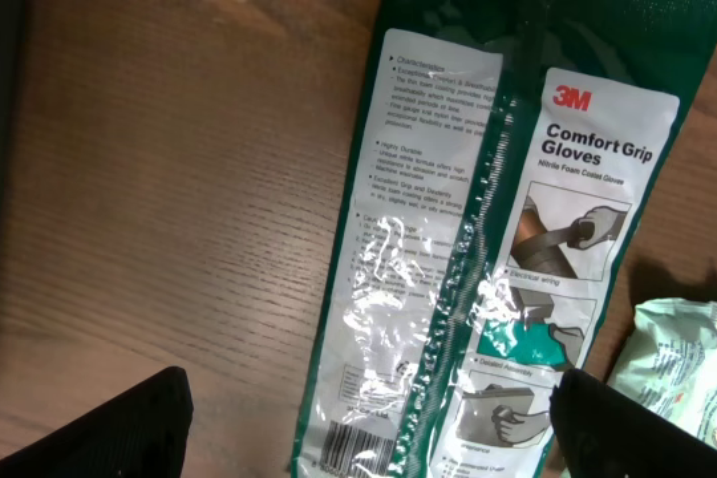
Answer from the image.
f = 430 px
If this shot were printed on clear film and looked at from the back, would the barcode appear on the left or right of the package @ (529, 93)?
right
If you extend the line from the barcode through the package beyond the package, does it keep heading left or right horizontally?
right
